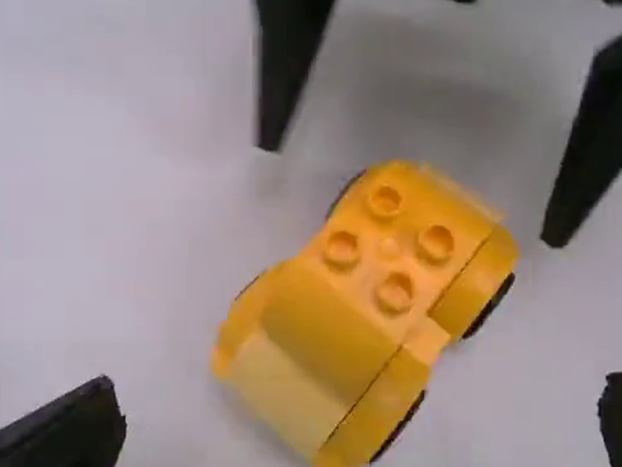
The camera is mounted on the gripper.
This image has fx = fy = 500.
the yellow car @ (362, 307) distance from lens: 117 millimetres
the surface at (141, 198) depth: 194 millimetres
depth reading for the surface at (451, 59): 221 millimetres
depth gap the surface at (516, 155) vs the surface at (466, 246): 77 millimetres
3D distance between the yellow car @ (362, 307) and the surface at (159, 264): 93 millimetres
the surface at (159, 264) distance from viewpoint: 183 millimetres
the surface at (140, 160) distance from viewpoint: 200 millimetres
